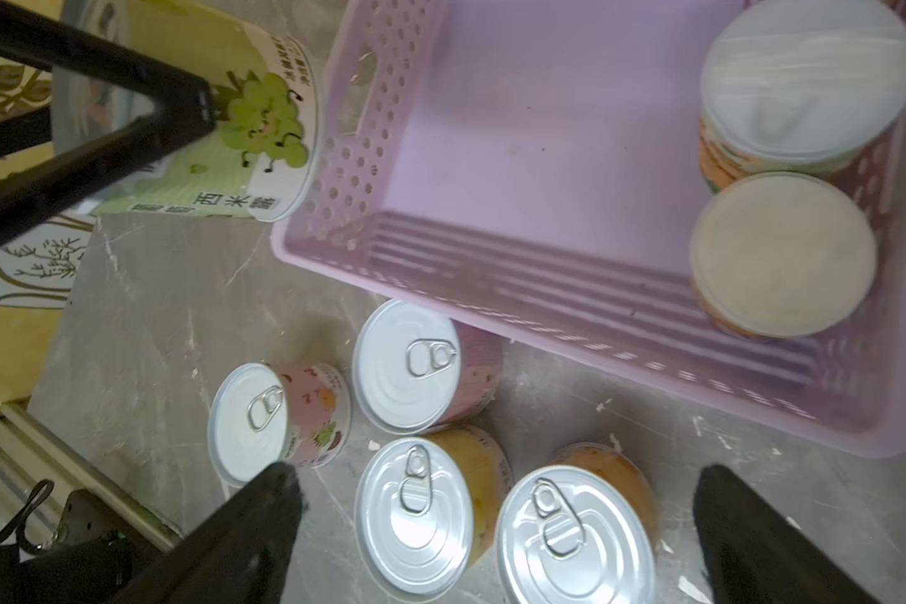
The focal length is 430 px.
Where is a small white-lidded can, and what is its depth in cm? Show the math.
Position in the image: (574, 550)
Edge pixels: (496, 542), (649, 542)
Size in the image = 649 - 496 = 153 px
Actual size ≈ 7.3 cm
Distance = focal length × actual size / size in the image = 430 × 7.3 / 153 = 20.5 cm
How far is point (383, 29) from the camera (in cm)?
33.2
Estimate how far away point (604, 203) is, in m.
0.291
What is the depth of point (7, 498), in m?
0.465
